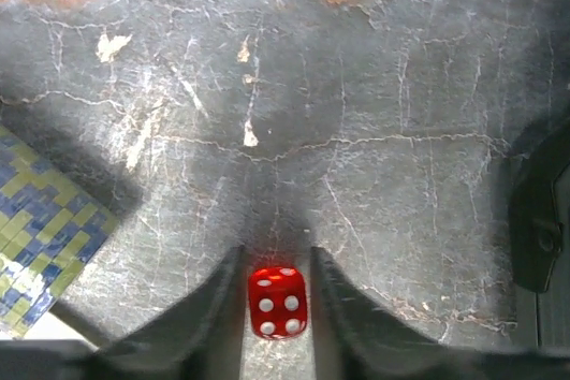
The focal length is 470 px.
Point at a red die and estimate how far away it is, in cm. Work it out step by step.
Position in the image: (278, 306)
Endpoints: (275, 268), (280, 338)
Apparent size = √((280 - 275)² + (338 - 268)²) = 70 px
True size ≈ 2.1 cm
Distance from the camera = focal length × true size / apparent size = 470 × 2.1 / 70 = 14.1 cm
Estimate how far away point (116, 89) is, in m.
0.137
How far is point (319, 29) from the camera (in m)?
0.138
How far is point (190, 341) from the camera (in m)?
0.077
